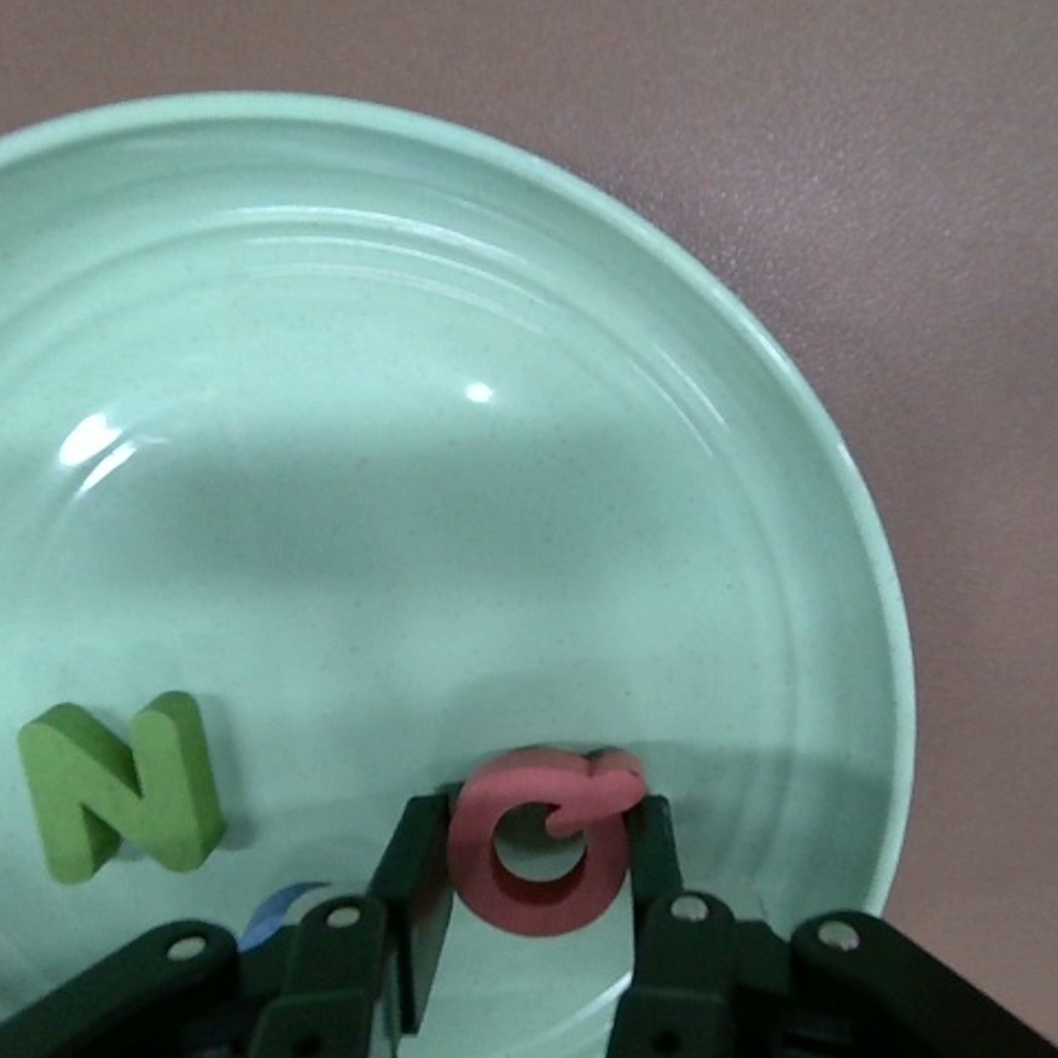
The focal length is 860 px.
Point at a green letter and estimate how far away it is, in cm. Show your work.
Pixel: (98, 791)
Endpoints: (32, 799), (212, 777)
Size in pixels = √((212 − 32)² + (799 − 777)²) = 181 px
Real size ≈ 3.2 cm
Distance = focal length × real size / size in pixels = 860 × 3.2 / 181 = 15.2 cm
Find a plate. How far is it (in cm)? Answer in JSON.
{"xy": [305, 411], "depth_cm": 14.6}
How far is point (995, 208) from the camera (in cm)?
14.4
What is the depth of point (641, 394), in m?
0.142
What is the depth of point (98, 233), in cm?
13.3
